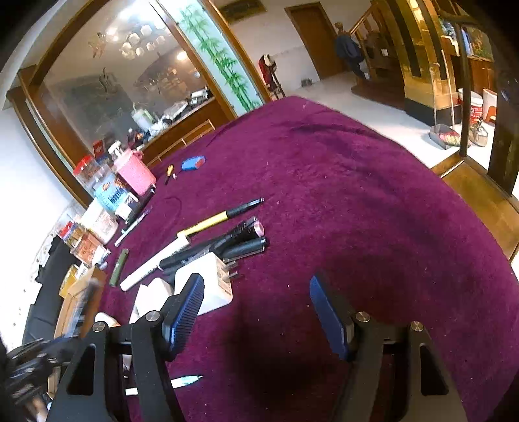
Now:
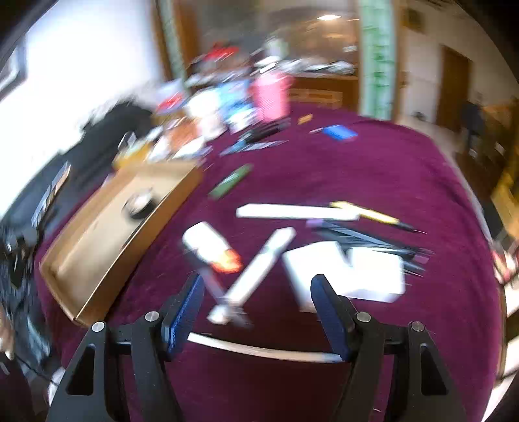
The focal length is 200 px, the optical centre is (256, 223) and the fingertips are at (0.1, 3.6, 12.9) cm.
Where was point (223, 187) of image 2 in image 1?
[115, 274]
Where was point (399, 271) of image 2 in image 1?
[217, 268]
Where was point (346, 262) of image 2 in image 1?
[170, 289]
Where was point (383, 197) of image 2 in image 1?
[228, 193]
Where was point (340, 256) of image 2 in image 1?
[165, 288]
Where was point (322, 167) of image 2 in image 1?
[177, 208]
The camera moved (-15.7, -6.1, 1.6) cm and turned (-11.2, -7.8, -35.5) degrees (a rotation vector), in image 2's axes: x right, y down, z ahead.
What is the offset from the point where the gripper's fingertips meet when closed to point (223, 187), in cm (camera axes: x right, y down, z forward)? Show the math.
Same point in image 1: (115, 274)
Lens distortion: too large to triangulate
Estimated depth ≈ 30.3 cm
Right of the camera = (x - centre x) * depth / focal length = (223 - 256) * 30.3 / 200 = -5.0 cm
Down from the camera = (y - centre y) * depth / focal length = (187 - 223) * 30.3 / 200 = -5.5 cm
Offset = (right, down, depth) - fingertips = (-5.0, -5.5, 30.3) - (0.1, 3.6, 12.9) = (-5.1, -9.1, 17.4) cm
Is that point where the fingertips would close? no
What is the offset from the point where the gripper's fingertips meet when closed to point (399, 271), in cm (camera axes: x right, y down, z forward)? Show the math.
Same point in image 1: (217, 268)
Lens distortion: too large to triangulate
Estimated depth ≈ 15.7 cm
Right of the camera ≈ 14.3 cm
Down from the camera ≈ 4.8 cm
Offset = (right, down, depth) - fingertips = (14.3, 4.8, 15.7) - (0.1, 3.6, 12.9) = (14.2, 1.2, 2.8) cm
Is that point where the fingertips would close? no
